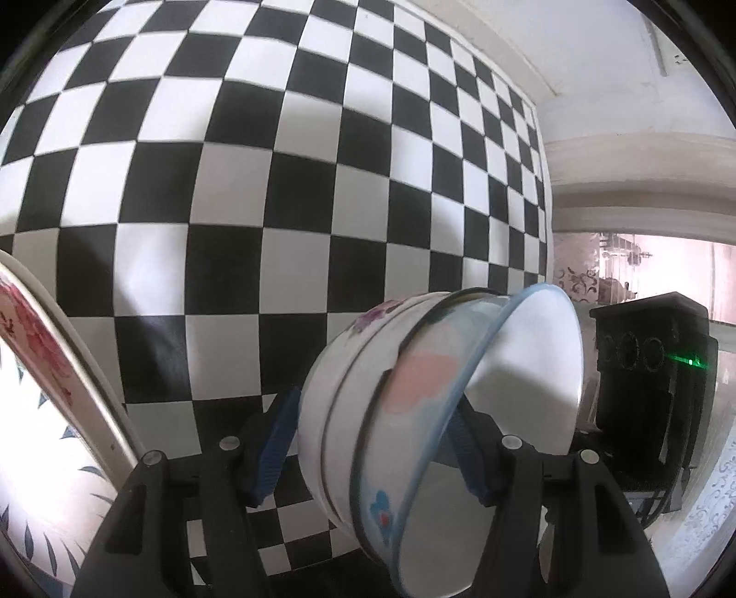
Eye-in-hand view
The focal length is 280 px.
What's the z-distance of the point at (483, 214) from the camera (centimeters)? Its depth is about 23.7 centimeters.
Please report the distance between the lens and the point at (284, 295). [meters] It's 0.148 meters away.
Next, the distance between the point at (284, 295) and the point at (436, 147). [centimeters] The distance is about 16.7 centimeters.
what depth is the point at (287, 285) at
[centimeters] I'd estimate 14.8 centimeters.
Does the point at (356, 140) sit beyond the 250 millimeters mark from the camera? nope
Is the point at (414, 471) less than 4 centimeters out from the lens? nope
